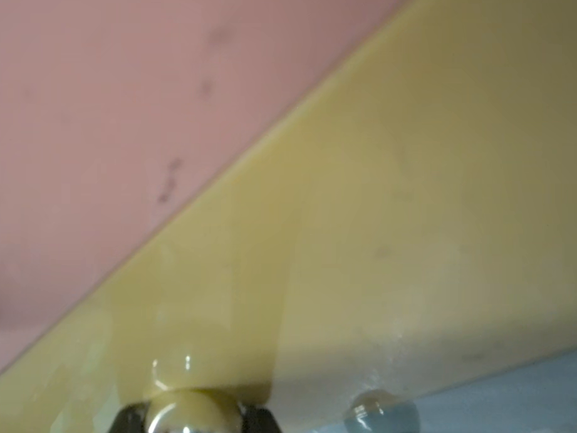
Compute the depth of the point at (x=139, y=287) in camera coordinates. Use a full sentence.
The distance from the camera to the point at (x=139, y=287) is 5.8 centimetres.
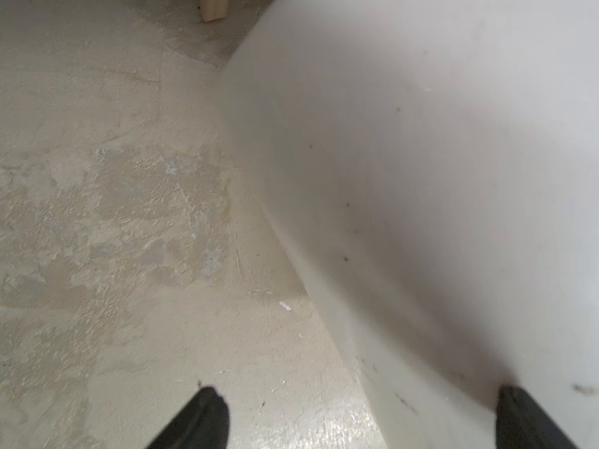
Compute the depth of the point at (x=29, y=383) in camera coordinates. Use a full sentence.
The distance from the camera to the point at (x=29, y=383) is 24.5 centimetres.
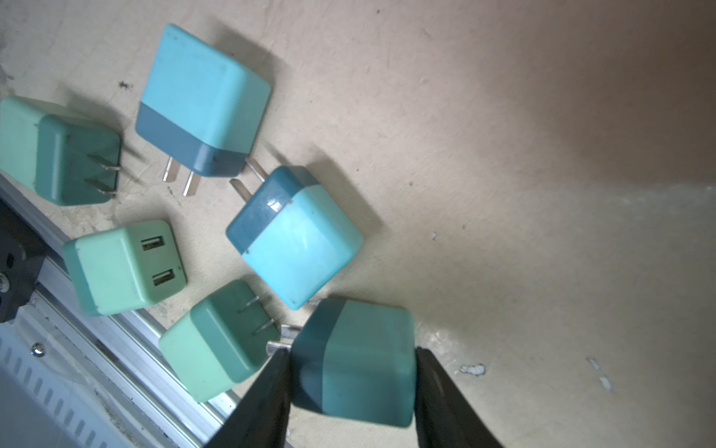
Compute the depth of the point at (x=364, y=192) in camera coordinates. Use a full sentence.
The distance from the camera to the point at (x=364, y=192) is 11.8 centimetres.
